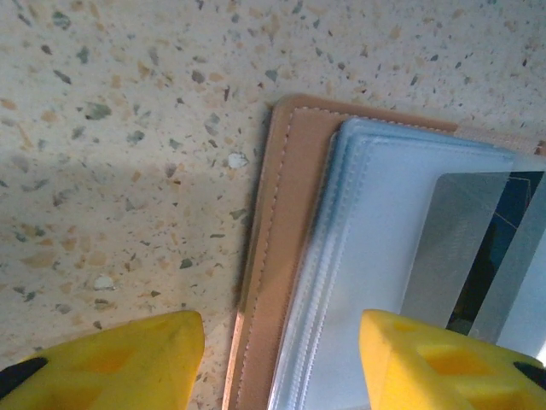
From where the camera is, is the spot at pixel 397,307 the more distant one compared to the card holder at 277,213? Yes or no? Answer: Yes.
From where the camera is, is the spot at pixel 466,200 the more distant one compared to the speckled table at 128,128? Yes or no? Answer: Yes.
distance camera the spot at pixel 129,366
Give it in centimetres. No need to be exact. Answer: 6 centimetres.
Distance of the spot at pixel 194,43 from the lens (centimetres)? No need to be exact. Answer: 7 centimetres.
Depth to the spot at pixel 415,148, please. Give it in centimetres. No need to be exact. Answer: 8 centimetres.
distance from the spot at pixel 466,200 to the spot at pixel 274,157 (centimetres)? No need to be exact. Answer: 6 centimetres.
